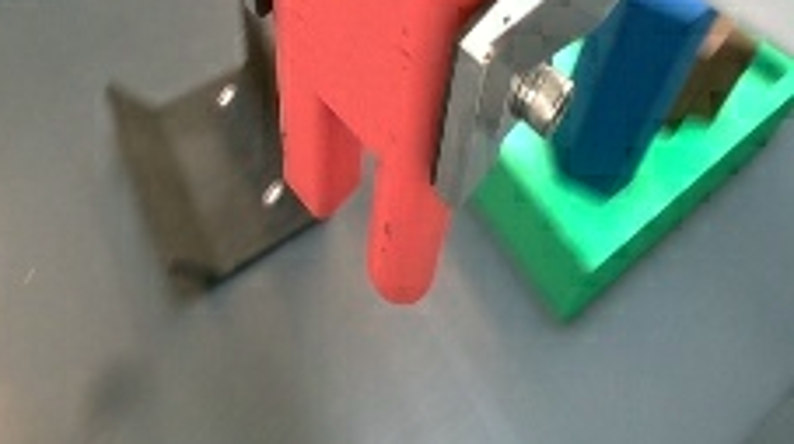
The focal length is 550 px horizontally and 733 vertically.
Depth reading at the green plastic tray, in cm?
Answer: It's 29.4 cm away.
